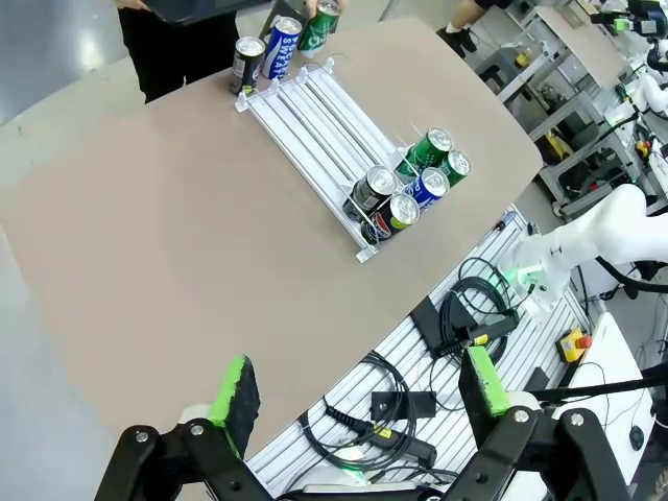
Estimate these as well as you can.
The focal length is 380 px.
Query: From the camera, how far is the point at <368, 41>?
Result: approximately 0.855 m
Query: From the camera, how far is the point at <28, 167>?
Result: approximately 1.264 m
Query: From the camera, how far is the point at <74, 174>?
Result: approximately 0.526 m
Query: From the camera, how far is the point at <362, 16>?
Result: approximately 2.301 m
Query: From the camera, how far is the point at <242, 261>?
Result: approximately 0.586 m
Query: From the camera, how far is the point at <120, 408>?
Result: approximately 0.457 m
